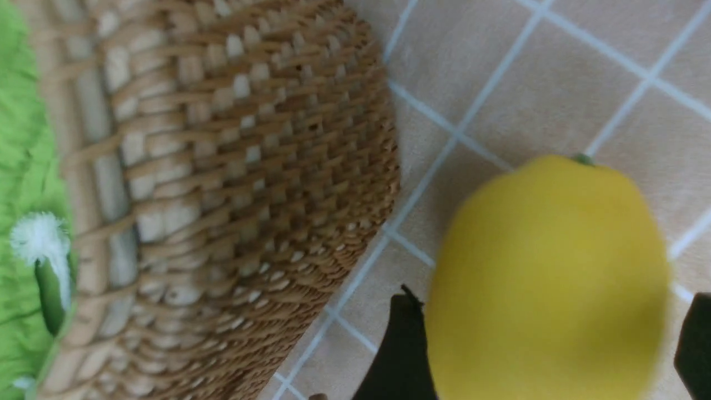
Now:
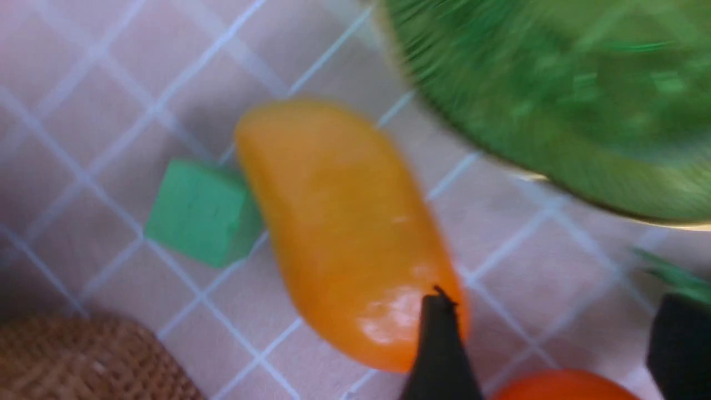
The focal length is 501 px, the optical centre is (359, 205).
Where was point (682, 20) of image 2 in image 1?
out of view
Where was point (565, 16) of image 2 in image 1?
out of view
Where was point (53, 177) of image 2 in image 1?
out of view
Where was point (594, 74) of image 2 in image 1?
out of view
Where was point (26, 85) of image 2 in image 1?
out of view
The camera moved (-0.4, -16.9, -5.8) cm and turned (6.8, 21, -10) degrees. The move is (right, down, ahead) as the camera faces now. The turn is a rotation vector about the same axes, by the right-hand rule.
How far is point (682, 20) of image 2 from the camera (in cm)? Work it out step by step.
Same point in image 1: out of view, so can't triangulate
Estimated depth ≈ 23.1 cm
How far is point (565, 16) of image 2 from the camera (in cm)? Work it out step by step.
Same point in image 1: out of view, so can't triangulate
Estimated depth ≈ 23.6 cm
